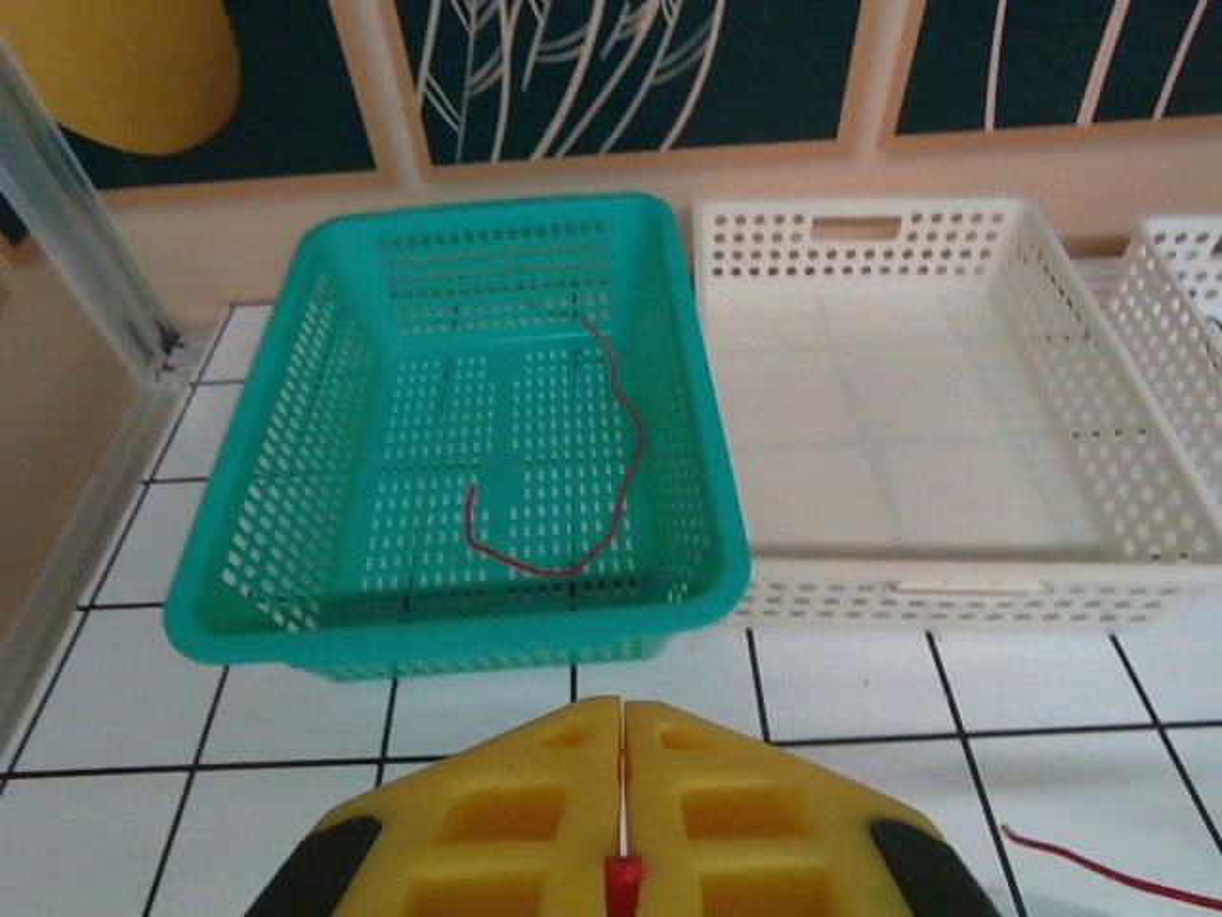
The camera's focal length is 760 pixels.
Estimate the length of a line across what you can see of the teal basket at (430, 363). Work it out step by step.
Real size ≈ 26.0 cm
Opposite edges: (220, 457), (719, 418)
Size in the image = √((719 - 220)² + (457 - 418)²) = 501 px
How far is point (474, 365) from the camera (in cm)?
58.3
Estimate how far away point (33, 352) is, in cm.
54.3
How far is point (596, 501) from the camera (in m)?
0.491
